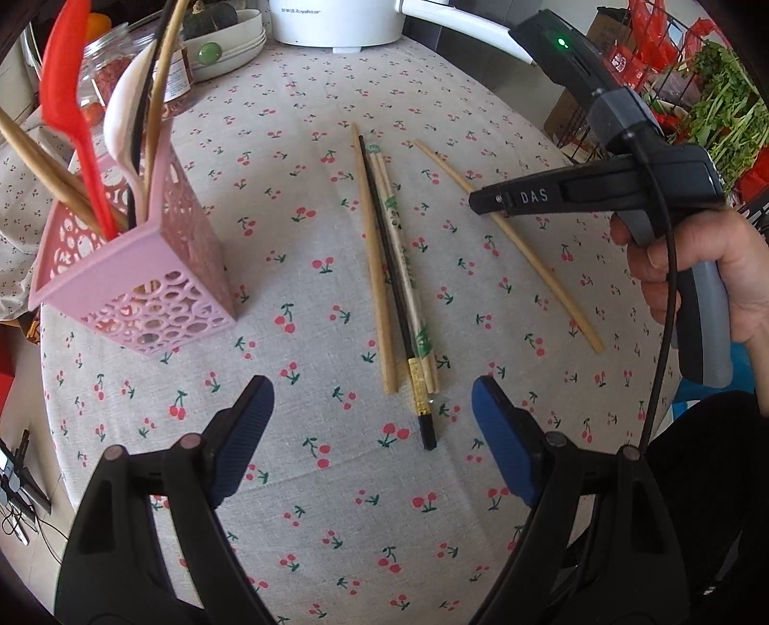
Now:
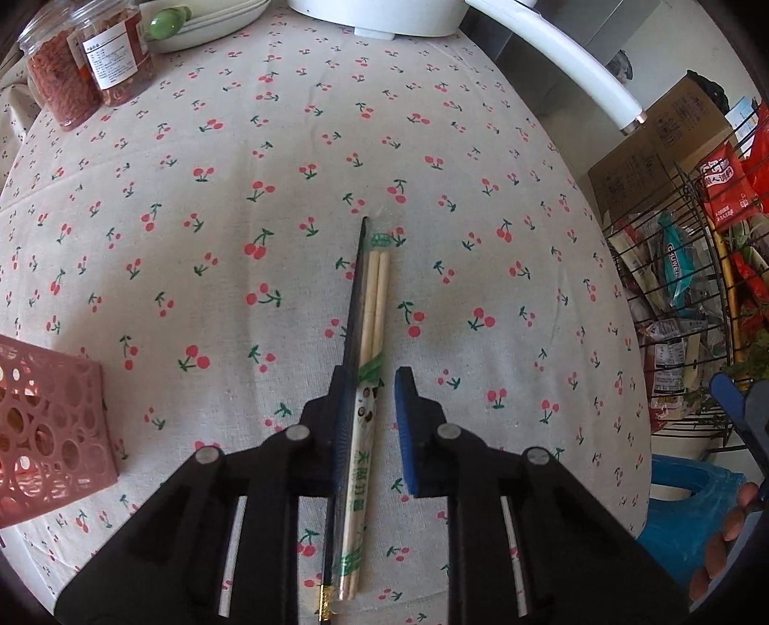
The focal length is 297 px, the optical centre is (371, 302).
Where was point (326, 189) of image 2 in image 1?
[357, 130]
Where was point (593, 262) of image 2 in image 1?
[540, 147]
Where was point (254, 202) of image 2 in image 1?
[317, 141]
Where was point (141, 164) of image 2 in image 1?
[222, 137]
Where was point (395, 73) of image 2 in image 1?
[372, 70]
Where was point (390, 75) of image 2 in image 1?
[369, 72]
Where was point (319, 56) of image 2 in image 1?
[318, 68]
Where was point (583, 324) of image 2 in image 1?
hidden
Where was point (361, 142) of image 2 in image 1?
[368, 107]
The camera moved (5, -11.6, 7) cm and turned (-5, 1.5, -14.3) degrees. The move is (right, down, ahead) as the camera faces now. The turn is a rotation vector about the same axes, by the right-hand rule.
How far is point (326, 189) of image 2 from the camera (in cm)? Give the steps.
Same point in image 1: (357, 130)
Lens distortion: too large to triangulate
Depth ~ 15.8 cm
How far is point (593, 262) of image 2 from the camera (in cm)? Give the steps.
Same point in image 1: (540, 147)
Lens distortion: too large to triangulate
Depth ~ 18.8 cm
